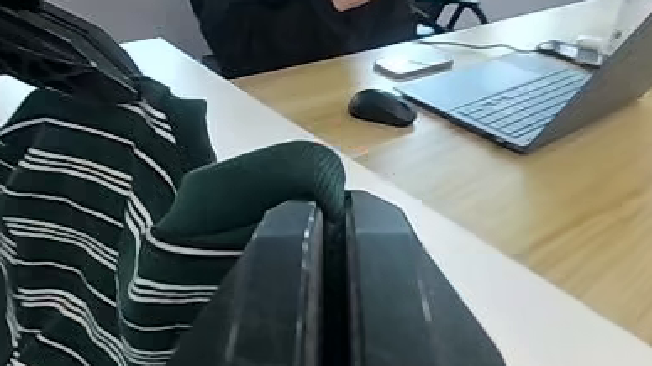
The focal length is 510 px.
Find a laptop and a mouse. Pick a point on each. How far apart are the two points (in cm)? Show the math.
Laptop: pixel (525, 101), depth ≈ 80.7 cm
Mouse: pixel (383, 106), depth ≈ 73.7 cm
Offset in the image plane ≈ 23.2 cm
Depth offset = 80.7 - 73.7 = 7.0 cm
Straight-line distance = √(offset in the image plane² + depth offset²) = √(23.2² + 7.0²) = 24.2 cm
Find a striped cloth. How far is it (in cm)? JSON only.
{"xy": [76, 261], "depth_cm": 22.9}
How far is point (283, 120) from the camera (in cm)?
71.4
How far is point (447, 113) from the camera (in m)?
0.758
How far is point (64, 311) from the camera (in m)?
0.234
